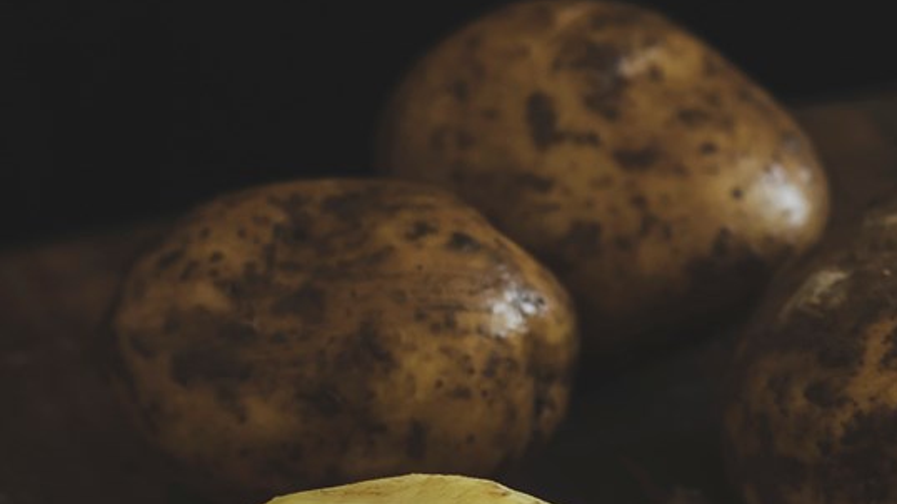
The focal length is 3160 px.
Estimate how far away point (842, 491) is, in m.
0.565
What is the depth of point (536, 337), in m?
0.595
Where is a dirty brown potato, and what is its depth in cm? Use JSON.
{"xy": [339, 339], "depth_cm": 57.5}
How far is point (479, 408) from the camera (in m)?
0.583
